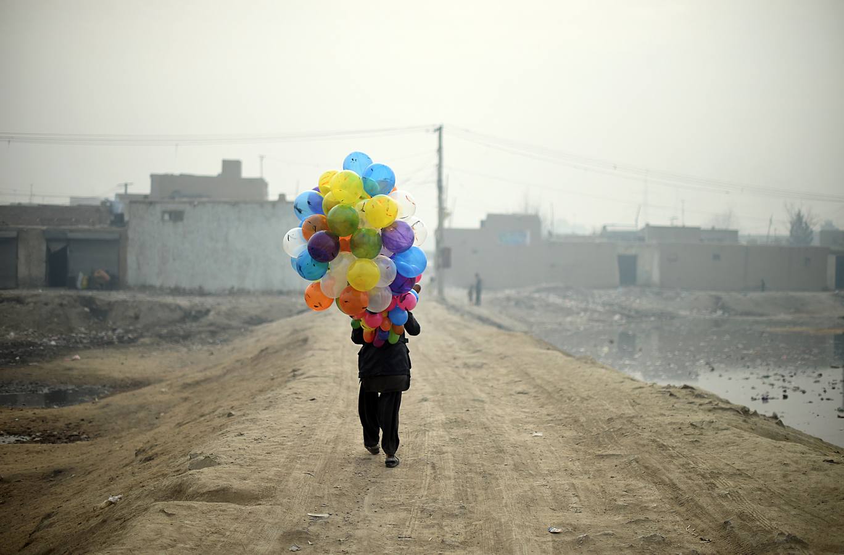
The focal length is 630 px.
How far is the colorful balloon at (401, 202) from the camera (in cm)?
635.9
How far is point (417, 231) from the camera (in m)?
6.527
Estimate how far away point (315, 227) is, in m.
6.074
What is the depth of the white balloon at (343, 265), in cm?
605.1
